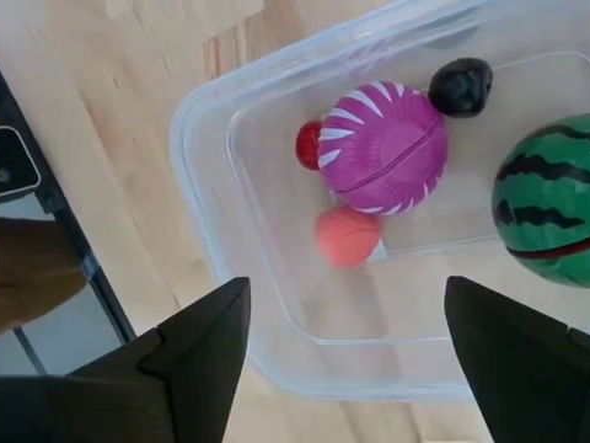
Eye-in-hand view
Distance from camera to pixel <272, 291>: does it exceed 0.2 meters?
yes
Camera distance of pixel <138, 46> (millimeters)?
228 millimeters
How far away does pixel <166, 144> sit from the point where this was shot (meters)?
0.242 meters
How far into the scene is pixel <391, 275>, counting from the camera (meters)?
0.218 meters
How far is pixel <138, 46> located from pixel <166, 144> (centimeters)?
5.5 centimeters
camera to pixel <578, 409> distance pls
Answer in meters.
0.060 meters
